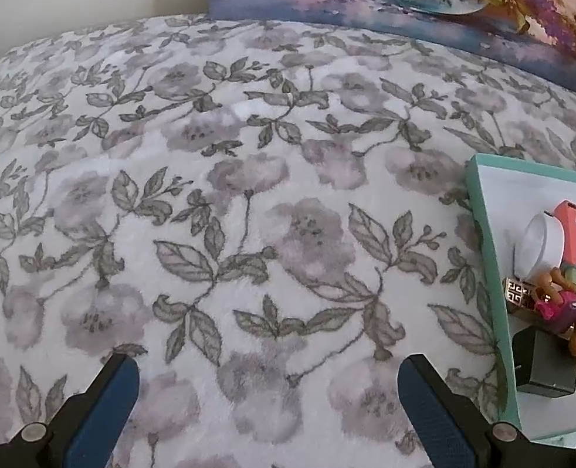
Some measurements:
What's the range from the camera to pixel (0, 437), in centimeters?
17.9
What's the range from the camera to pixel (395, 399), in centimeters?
20.7
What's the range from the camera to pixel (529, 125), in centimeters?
34.6
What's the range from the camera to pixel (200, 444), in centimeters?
19.2
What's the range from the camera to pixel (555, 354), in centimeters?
18.6
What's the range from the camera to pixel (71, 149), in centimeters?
33.2
